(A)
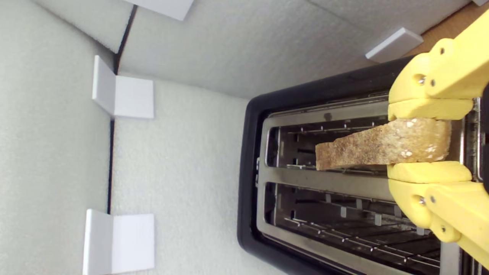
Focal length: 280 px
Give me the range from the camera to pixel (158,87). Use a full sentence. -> The picture puts pixel (158,87) at a depth of 426 millimeters.
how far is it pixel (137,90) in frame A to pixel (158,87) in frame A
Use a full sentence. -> The distance of pixel (137,90) in frame A from pixel (158,87) in frame A is about 35 millimeters.
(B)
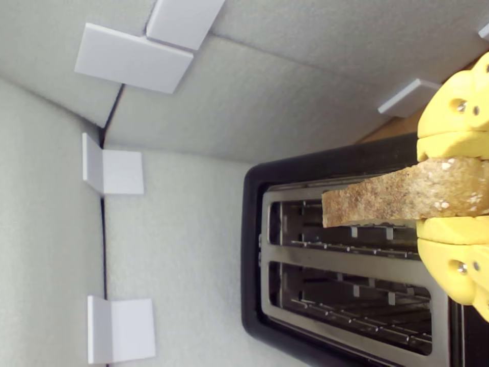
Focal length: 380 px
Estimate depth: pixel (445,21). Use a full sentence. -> The range from the camera to pixel (445,21) is 472 millimeters.
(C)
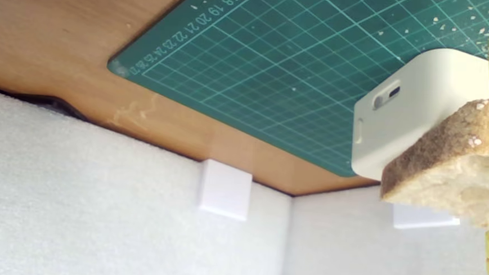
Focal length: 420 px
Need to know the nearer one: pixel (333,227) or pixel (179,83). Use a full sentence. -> The nearer to the camera, of pixel (333,227) and pixel (179,83), is pixel (179,83).
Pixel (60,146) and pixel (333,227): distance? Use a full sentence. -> As the crow flies, pixel (60,146) to pixel (333,227) is 332 millimeters.
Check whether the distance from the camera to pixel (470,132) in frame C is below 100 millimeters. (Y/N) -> N
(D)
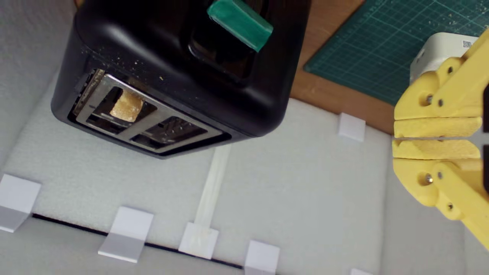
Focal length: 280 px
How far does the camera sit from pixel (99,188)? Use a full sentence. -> From the viewpoint of this photo, pixel (99,188) is 568 millimeters away.
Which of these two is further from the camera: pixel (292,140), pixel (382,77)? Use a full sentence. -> In terms of distance to the camera, between pixel (292,140) and pixel (382,77) the larger belongs to pixel (292,140).
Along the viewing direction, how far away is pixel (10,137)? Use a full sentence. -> Pixel (10,137) lies at roughly 531 millimeters from the camera.
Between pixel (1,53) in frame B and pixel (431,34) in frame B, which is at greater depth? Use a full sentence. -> Measured from the camera, the farther of pixel (1,53) in frame B and pixel (431,34) in frame B is pixel (431,34) in frame B.
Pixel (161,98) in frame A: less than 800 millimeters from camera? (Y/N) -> Y
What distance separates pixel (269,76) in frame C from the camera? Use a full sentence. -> The z-distance from the camera to pixel (269,76) in frame C is 327 millimeters.
